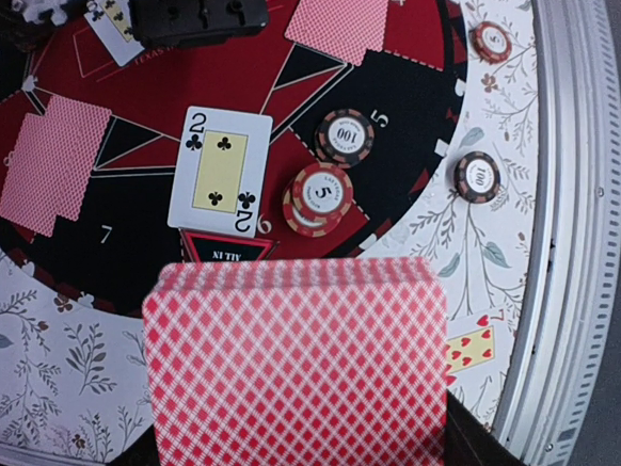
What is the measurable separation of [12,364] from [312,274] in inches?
12.66

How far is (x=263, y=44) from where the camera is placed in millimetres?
247

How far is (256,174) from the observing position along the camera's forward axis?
24.9 cm

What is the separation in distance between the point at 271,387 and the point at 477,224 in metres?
0.254

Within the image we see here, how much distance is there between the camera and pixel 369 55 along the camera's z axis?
257mm

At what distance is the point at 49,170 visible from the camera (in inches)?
9.04

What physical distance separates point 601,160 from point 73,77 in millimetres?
497

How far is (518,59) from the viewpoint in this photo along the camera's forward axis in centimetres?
27.5

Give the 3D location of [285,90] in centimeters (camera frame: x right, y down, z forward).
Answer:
(-1.8, -10.4, 25.0)

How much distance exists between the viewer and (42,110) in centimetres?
22.7

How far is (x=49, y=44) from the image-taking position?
0.225 m

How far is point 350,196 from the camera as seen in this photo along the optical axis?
0.237m

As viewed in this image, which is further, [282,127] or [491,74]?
[491,74]

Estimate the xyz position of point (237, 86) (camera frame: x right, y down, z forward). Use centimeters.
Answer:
(-5.3, -10.6, 24.6)

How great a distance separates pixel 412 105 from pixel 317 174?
100 millimetres

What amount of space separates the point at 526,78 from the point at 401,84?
0.442 ft

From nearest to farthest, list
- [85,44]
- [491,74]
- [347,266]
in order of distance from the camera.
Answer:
[347,266] → [85,44] → [491,74]

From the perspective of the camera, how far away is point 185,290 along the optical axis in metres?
0.062

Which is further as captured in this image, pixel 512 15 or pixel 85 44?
pixel 512 15

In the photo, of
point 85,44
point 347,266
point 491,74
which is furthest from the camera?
point 491,74

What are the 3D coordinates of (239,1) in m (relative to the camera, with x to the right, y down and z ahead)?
(-0.036, -0.115, 0.154)

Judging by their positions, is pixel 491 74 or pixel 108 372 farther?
pixel 491 74

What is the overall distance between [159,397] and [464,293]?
0.262 meters
